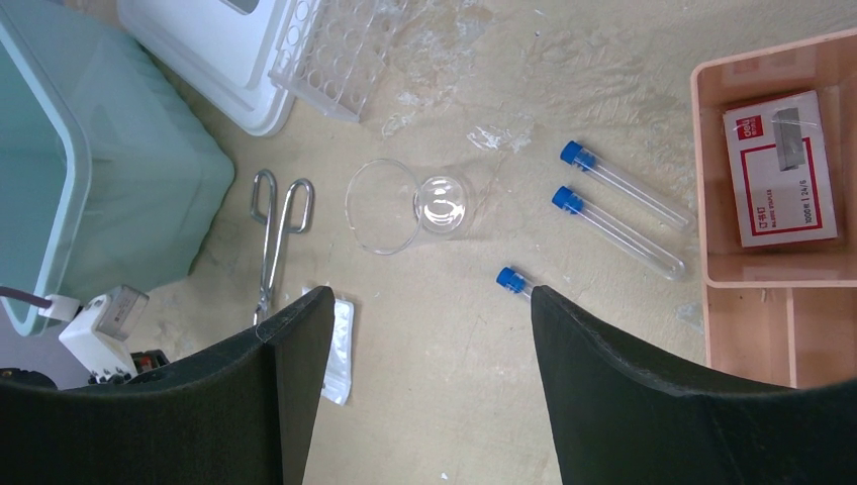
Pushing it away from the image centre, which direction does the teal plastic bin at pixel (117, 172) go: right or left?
Left
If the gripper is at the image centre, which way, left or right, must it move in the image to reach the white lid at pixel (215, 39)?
Left
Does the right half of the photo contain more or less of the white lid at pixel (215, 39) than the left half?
Less
